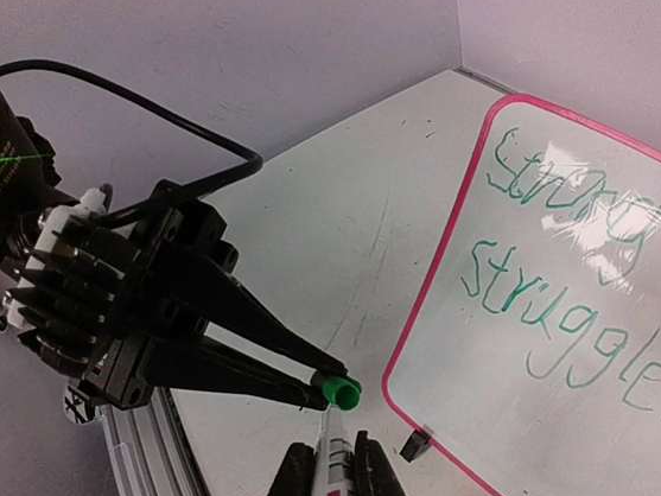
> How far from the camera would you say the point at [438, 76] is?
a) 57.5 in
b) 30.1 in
b) 30.1 in
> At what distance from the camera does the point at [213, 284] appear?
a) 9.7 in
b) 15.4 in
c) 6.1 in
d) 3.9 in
c) 6.1 in
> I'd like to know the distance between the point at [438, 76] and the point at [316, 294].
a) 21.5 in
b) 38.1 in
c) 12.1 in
a) 21.5 in
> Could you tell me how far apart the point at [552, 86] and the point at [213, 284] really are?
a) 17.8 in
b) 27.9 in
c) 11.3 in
b) 27.9 in
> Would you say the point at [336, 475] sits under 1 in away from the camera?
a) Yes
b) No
b) No
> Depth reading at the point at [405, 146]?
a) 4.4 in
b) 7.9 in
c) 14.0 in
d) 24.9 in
d) 24.9 in
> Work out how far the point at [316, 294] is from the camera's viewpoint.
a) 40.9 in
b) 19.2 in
b) 19.2 in
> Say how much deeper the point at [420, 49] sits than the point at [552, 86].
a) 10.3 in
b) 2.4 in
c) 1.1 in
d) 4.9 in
d) 4.9 in
